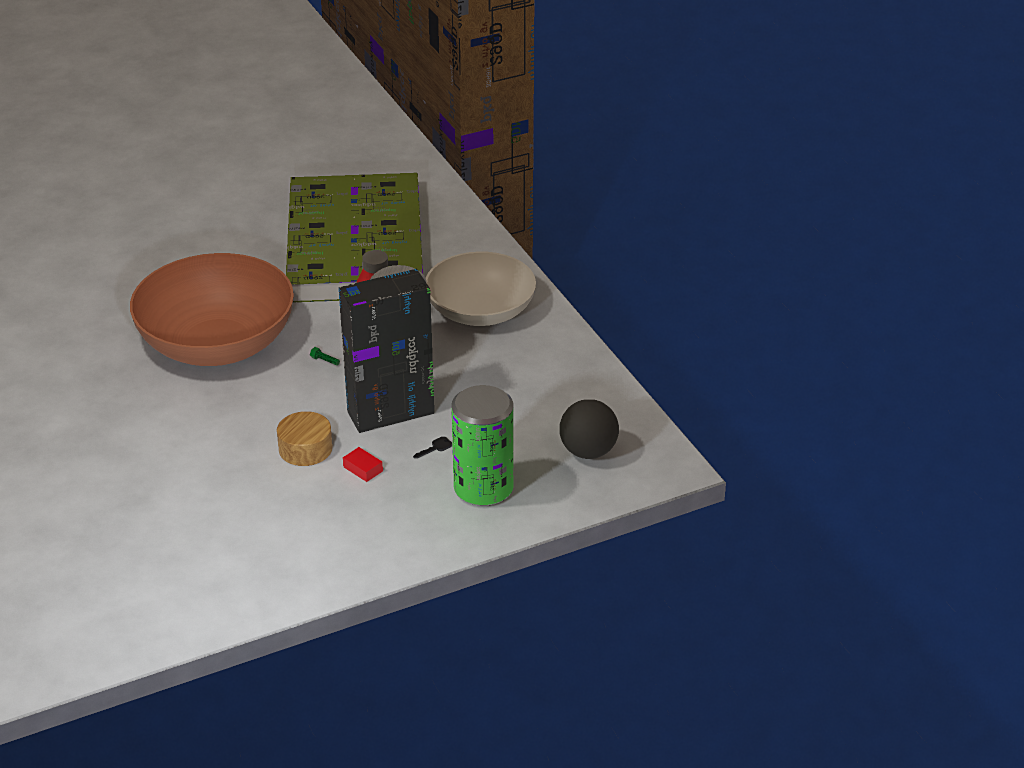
Give the 3D distance separating the bolt at <323, 356> and the cylinder at <304, 438>.
A) 0.6 feet
B) 0.3 feet
C) 1.3 feet
D) 0.1 feet
=> A
What is the depth value of the spot at pixel <556, 349>?
A) 17.1 feet
B) 11.3 feet
C) 4.9 feet
D) 7.4 feet
=> D
Distance of the spot at pixel <483, 464> from the lens?
A) 6.6 feet
B) 3.0 feet
=> A
closer to camera: the spot at pixel <250, 151> or the spot at pixel <362, 467>?
A) the spot at pixel <250, 151>
B) the spot at pixel <362, 467>
=> B
How far from the camera would you say the bolt at <323, 356> is?
A) 13.6 feet
B) 4.0 feet
C) 7.4 feet
=> C
What's the range from the camera to the bowl at <212, 308>?
A) 20.3 feet
B) 4.7 feet
C) 7.6 feet
D) 12.4 feet
=> C
please estimate depth for the cylinder at <304, 438>
A) 13.9 feet
B) 6.8 feet
C) 3.4 feet
=> B
camera to the ball at <589, 429> distance pls
A) 6.8 feet
B) 9.7 feet
C) 3.3 feet
D) 4.7 feet
=> A
